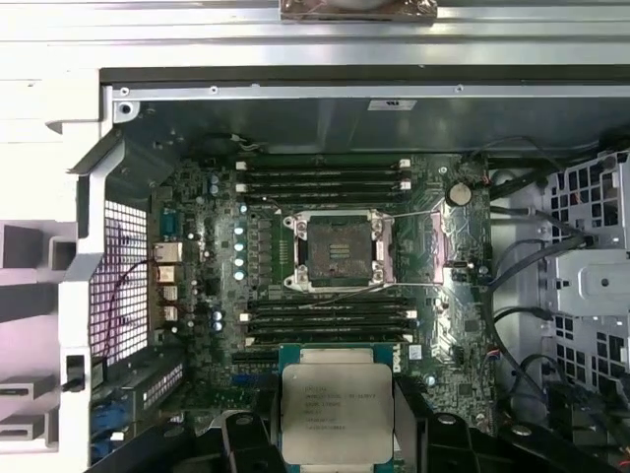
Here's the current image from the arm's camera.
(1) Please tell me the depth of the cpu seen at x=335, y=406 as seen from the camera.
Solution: 151 mm
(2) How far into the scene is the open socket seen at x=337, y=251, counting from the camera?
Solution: 363 mm
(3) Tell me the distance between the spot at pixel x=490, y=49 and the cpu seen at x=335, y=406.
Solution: 399 mm
